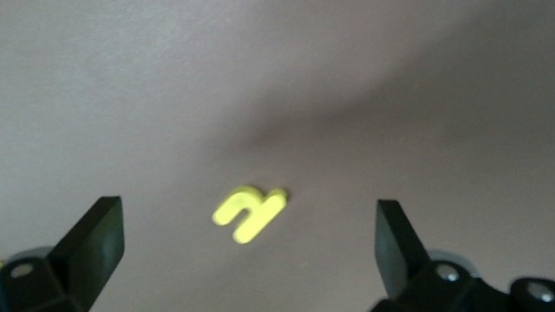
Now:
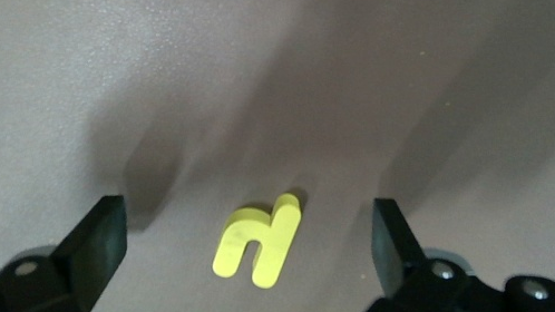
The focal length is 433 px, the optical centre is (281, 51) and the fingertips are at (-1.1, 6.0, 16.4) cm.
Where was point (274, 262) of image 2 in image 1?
[257, 225]
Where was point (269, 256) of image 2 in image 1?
[254, 221]
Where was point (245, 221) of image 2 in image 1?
[244, 193]
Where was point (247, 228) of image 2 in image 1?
[245, 199]
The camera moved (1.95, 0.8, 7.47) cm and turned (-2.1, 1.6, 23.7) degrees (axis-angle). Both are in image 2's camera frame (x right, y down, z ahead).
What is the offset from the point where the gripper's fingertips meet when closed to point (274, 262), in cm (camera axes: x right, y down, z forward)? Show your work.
In image 1: (257, 225)
Lens distortion: small
Without the rotation = (257, 225) rotated by (2.1, -1.6, -23.7) degrees = (313, 205)
Parallax in y = 205 - 262 = -57 px
Pixels from centre = 205 - 51 = 154 px
Depth = (focal length × move down - pixels from centre × move ahead) / parallax = (433 × 0.8 - 154 × 7.47) / (-57) = (346.4 - 1150.38) / (-57) = -803.98 / (-57) = 14.1 cm
Right of the camera = (x - centre x) × depth / focal length = (274 - 281) × 14.1 / 433 = -0.2 cm
Down from the camera = (y - centre y) × depth / focal length = (262 - 51) × 14.1 / 433 = 6.9 cm
From the fingertips = (right, down, depth) - fingertips = (-0.2, 6.9, 14.1) - (-1.1, 6.0, 16.4) = (0.9, 0.9, -2.3) cm
Between the fingers? yes
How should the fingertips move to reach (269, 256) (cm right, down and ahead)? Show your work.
In image 1: (254, 221)
Lens distortion: small
Without the rotation = (254, 221) rotated by (2.1, -1.6, -23.7) degrees = (309, 202)
Parallax in y = 202 - 256 = -54 px
Pixels from centre = 202 - 51 = 151 px
Depth = (focal length × move down - pixels from centre × move ahead) / parallax = (433 × 0.8 - 151 × 7.47) / (-54) = (346.4 - 1127.97) / (-54) = -781.57 / (-54) = 14.5 cm
Right of the camera = (x - centre x) × depth / focal length = (269 - 281) × 14.5 / 433 = -0.4 cm
Down from the camera = (y - centre y) × depth / focal length = (256 - 51) × 14.5 / 433 = 6.9 cm
From the fingertips = (right, down, depth) - fingertips = (-0.4, 6.9, 14.5) - (-1.1, 6.0, 16.4) = (0.7, 0.9, -1.9) cm
Between the fingers? yes
